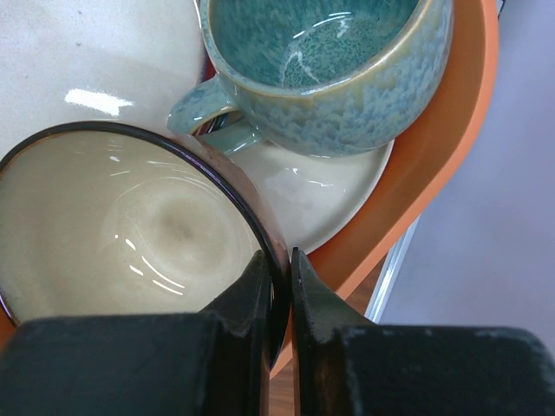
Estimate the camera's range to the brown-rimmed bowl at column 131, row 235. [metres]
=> Roughly 0.17 metres.
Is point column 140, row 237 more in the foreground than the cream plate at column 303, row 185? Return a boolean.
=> true
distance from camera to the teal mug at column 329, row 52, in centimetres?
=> The camera is 20 centimetres from the teal mug at column 329, row 52.
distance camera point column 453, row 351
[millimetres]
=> I'd say 32 millimetres.
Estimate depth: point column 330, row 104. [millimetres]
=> That's 120 millimetres.
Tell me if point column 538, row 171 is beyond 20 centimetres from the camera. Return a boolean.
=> true
